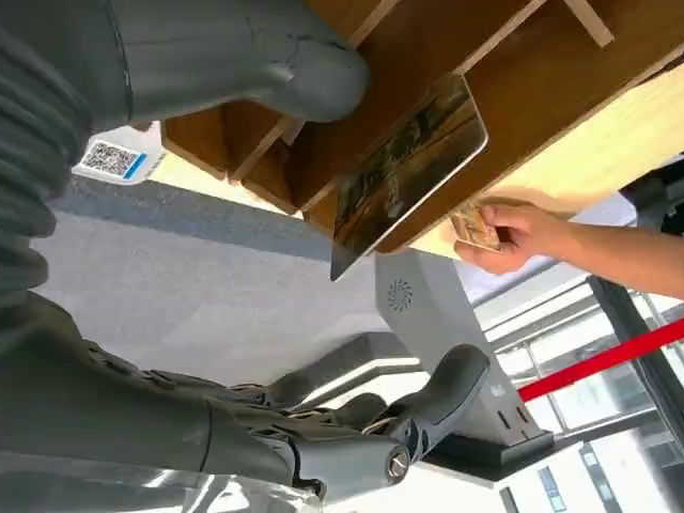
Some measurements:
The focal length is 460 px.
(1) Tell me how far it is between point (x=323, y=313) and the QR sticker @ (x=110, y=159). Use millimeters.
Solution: Somewhere around 2580 mm.
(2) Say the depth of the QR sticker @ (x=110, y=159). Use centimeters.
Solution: Estimated at 24.0 cm.
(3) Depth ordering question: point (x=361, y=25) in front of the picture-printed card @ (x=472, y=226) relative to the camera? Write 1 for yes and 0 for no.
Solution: 1
